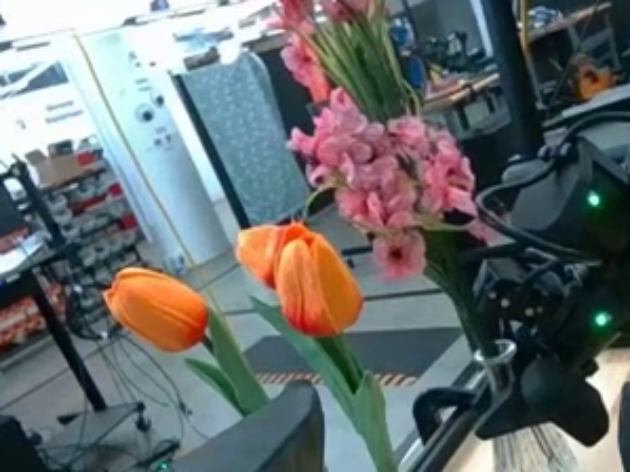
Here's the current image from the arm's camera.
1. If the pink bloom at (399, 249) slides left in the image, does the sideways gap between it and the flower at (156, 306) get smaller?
Yes
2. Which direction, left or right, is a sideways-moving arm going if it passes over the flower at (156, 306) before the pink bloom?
Right
